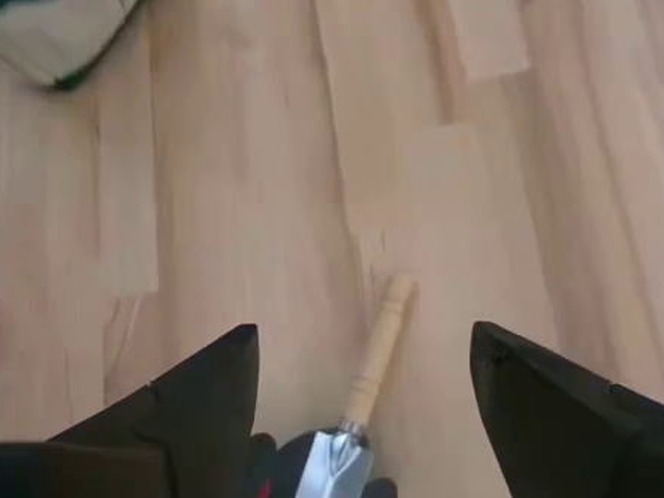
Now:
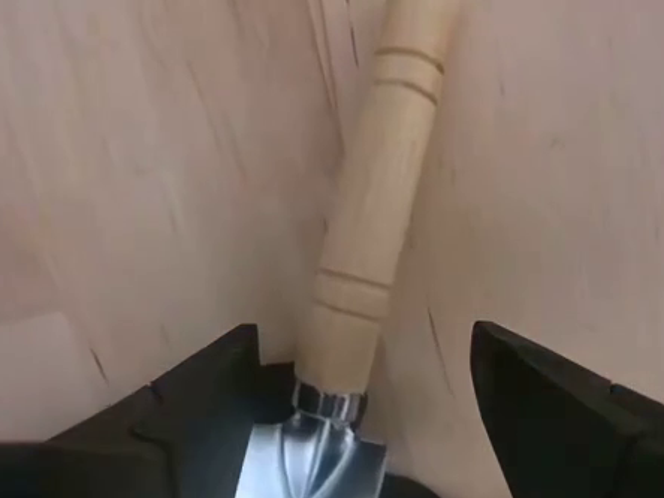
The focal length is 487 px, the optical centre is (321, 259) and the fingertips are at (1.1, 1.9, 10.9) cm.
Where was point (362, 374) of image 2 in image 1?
[365, 415]
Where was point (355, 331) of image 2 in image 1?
[364, 398]
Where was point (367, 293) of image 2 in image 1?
[370, 385]
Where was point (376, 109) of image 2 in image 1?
[379, 319]
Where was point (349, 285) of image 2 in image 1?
[364, 381]
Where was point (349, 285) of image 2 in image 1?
[364, 381]
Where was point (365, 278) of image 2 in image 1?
[370, 379]
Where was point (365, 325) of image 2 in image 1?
[368, 397]
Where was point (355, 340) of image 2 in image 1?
[364, 401]
